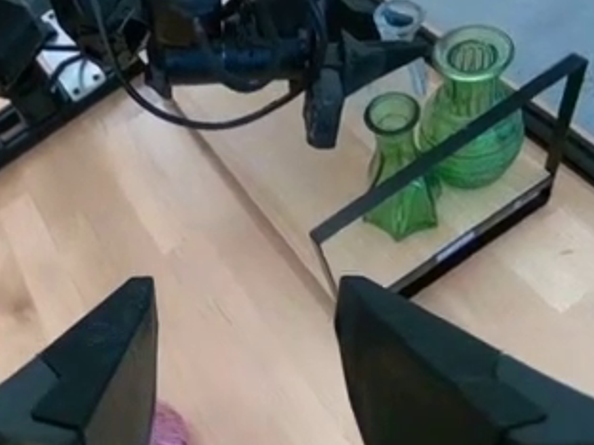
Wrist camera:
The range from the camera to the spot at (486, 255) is 21.9 inches.
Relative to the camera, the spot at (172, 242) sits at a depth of 24.4 inches.
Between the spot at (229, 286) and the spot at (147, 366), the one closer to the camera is the spot at (147, 366).
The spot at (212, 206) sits 24.9 inches from the camera.
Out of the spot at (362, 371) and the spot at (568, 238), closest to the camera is the spot at (362, 371).
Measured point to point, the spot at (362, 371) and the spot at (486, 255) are 18.9 inches apart.
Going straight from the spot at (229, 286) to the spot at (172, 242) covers 3.2 inches.
